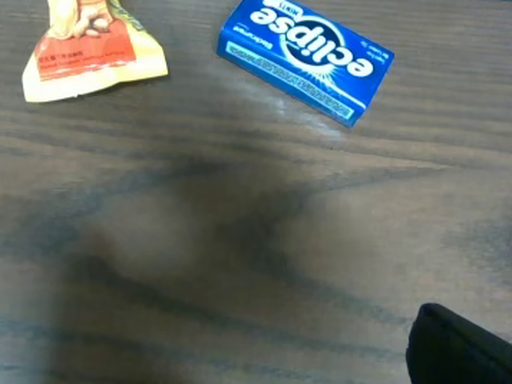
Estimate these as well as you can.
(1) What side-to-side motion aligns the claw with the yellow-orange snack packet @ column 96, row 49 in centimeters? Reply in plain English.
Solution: Best guess: 4.2 cm left.
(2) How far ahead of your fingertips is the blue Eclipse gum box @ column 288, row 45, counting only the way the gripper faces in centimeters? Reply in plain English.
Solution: Approx. 14.7 cm.
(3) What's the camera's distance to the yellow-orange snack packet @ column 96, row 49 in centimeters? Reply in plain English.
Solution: Somewhere near 21.0 cm.
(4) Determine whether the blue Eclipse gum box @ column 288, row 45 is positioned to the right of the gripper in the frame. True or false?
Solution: True
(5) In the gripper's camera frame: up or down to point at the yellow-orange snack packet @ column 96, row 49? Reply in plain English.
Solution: Head up to aim at the yellow-orange snack packet @ column 96, row 49.
